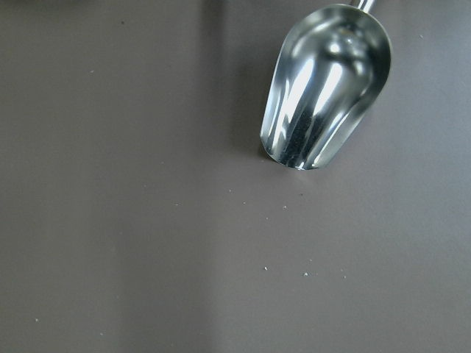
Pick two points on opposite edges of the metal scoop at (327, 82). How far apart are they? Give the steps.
Physical span: about 9.4 cm
Opposite edges: (275, 69), (378, 95)
Span in the image = sqrt((378 - 275)^2 + (95 - 69)^2) = 106 px
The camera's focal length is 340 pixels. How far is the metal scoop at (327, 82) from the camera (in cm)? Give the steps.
Depth = focal length * physical span / span in the image = 340 * 9.4 / 106 = 30.2 cm
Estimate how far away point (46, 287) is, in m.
0.334
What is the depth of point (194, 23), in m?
0.342
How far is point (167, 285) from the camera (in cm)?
33.4
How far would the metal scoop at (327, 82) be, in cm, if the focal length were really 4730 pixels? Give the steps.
Depth = focal length * physical span / span in the image = 4730 * 9.4 / 106 = 419.5 cm
